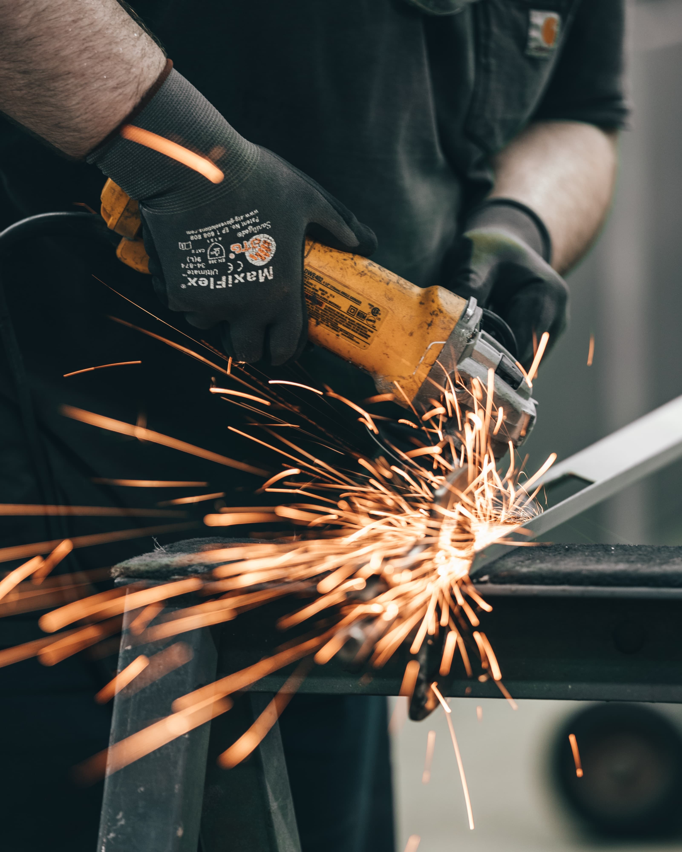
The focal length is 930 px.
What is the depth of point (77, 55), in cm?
48.0
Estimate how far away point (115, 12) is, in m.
0.49
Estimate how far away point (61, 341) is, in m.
0.62
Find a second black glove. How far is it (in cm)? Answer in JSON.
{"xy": [510, 272], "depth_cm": 67.0}
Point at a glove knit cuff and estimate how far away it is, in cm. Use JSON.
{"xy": [191, 135], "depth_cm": 51.8}
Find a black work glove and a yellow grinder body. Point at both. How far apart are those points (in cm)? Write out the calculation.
Black work glove: at (226, 224), depth ≈ 53.6 cm
Yellow grinder body: at (381, 326), depth ≈ 56.0 cm
Gap across the image ≈ 10.6 cm
Depth gap = 56.0 - 53.6 = 2.4 cm
Total distance = sqrt(gap across the image^2 + depth gap^2) = sqrt(10.6^2 + 2.4^2) = 10.9 cm
